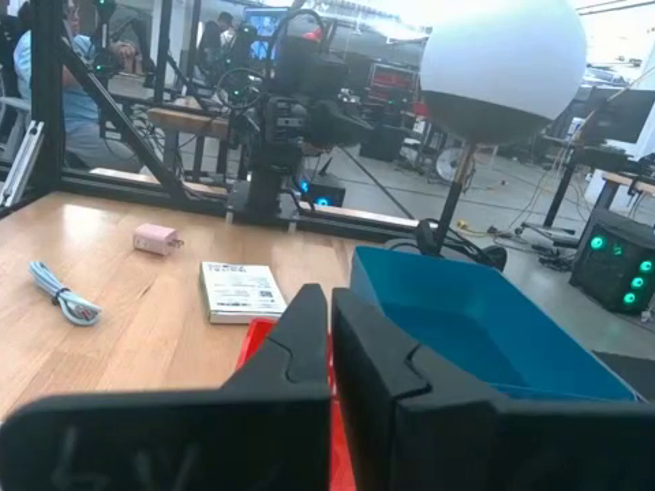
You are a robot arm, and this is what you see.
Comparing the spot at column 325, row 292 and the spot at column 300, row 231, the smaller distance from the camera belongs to the spot at column 325, row 292.
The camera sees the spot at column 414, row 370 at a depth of 0.069m.
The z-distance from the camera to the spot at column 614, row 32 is 3.988m.
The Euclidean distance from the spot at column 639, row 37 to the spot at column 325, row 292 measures 4.583m.
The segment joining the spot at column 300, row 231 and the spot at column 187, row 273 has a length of 0.272m.
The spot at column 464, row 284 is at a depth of 0.579m.
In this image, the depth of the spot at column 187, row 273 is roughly 0.527m.
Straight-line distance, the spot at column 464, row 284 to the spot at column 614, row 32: 4.523m.
